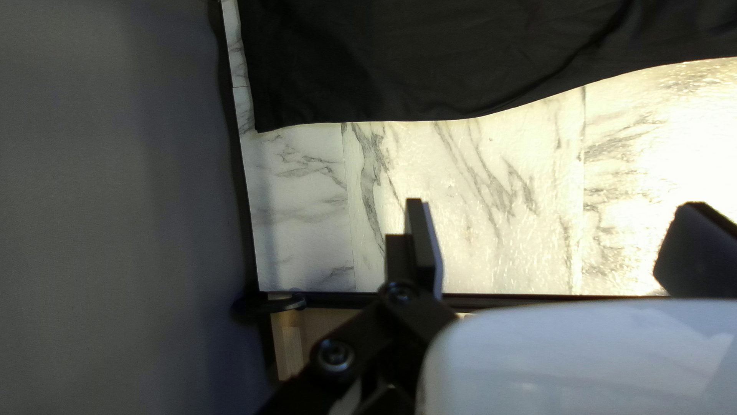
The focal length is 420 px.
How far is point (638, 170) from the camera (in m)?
0.499
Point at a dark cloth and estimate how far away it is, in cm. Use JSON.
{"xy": [364, 59], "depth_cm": 54.2}
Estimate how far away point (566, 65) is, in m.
0.488
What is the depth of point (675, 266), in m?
0.139
